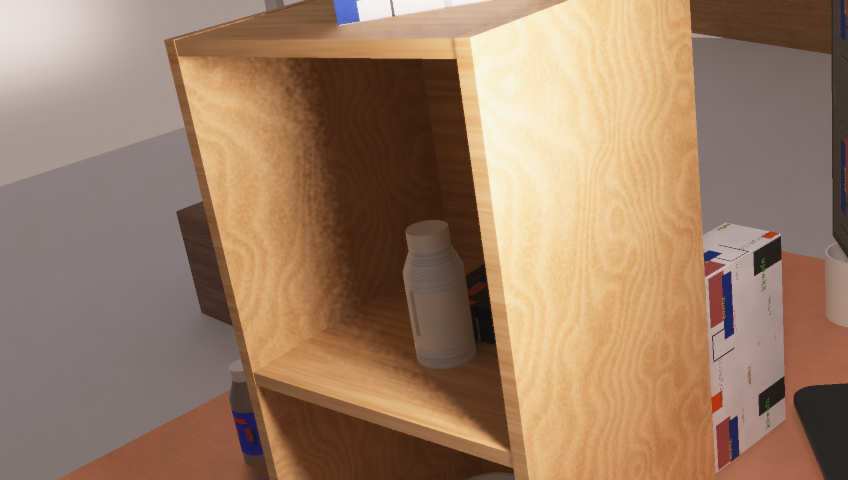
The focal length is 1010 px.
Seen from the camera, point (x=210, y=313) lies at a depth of 3.21m.
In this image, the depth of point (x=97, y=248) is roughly 4.04m.
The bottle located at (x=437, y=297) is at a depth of 0.70m.
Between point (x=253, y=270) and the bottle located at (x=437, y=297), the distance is 0.14m.
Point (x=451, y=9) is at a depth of 0.61m.
